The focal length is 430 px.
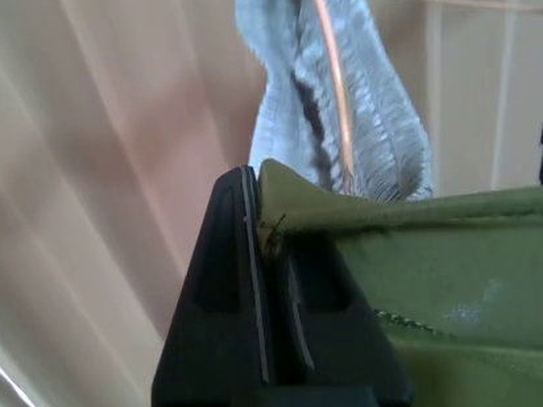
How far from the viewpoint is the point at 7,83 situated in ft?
1.08

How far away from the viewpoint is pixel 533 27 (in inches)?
26.19

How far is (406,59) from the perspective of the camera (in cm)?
57.8

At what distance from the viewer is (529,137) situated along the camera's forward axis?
31.74 inches
